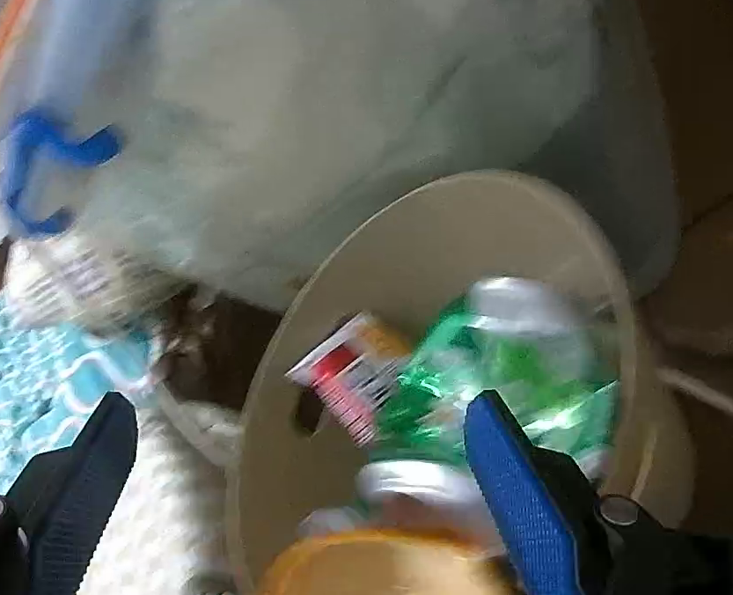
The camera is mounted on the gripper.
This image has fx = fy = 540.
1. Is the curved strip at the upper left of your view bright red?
No, the curved strip at the upper left is blue.
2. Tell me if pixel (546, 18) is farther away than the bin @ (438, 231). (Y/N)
N
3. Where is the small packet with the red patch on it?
It is inside the tan bin, next to the shiny green and silver cans.
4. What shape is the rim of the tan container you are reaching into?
Rounded, like an oval
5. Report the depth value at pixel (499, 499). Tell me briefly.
The camera is 9.8 cm from pixel (499, 499).
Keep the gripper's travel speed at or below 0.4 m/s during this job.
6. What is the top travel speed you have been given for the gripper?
The top travel speed for the gripper is 0.4 m/s.
